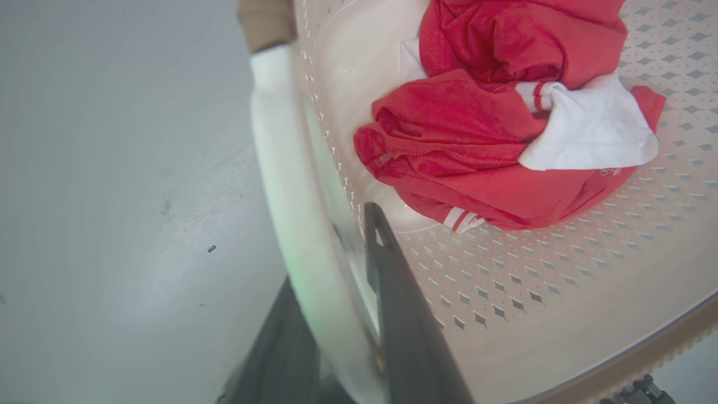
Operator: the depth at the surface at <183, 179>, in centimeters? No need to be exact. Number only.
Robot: 31
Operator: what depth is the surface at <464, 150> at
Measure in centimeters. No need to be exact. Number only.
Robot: 19
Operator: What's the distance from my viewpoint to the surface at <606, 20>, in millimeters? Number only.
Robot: 177
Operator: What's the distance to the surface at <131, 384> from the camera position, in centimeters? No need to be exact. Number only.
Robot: 36
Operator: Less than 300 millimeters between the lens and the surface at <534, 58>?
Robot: yes
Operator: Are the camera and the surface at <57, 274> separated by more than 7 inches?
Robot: yes
